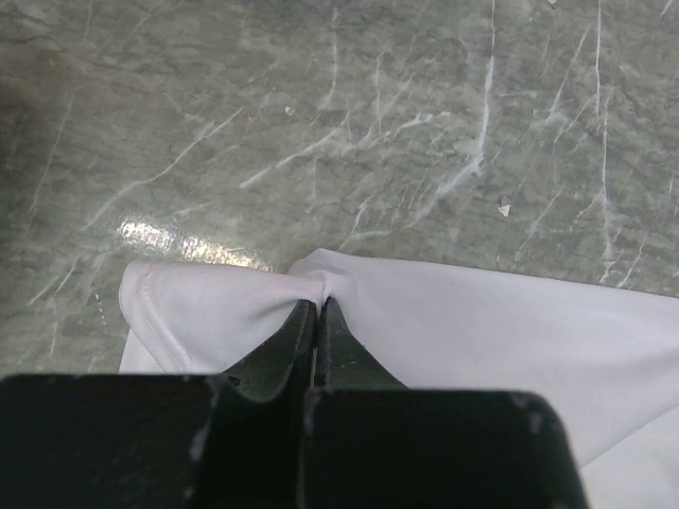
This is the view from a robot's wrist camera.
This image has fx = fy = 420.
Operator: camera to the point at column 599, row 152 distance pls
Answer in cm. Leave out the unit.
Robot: 33.8
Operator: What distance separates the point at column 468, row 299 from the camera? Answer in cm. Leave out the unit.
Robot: 29.7
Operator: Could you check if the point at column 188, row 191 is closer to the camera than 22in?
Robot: Yes.
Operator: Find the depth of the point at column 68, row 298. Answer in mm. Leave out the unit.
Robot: 257
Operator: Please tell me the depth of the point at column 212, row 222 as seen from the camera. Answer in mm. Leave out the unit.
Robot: 278
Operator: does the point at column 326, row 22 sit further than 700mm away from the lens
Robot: No.
